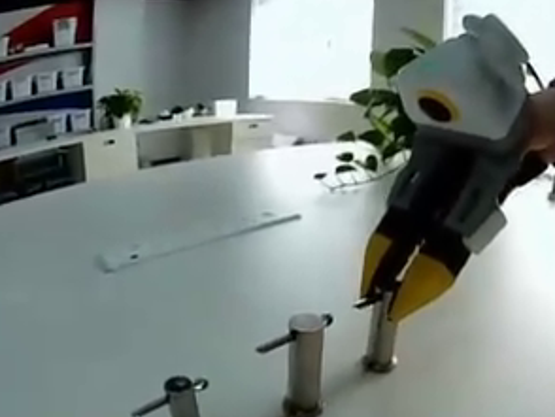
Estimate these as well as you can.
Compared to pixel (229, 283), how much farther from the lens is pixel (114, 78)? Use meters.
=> approx. 4.53 meters
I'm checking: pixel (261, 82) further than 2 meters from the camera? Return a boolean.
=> true
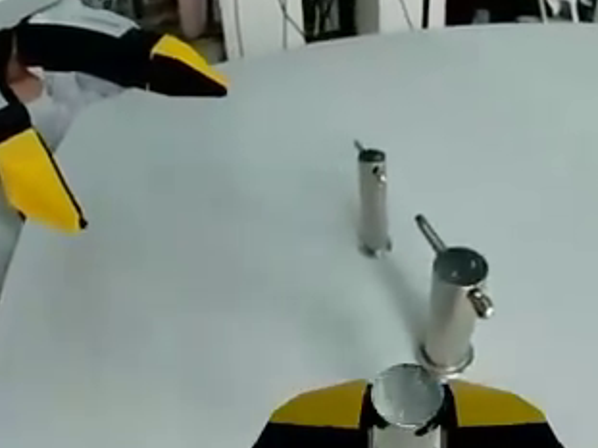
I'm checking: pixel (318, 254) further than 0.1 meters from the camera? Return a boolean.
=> true
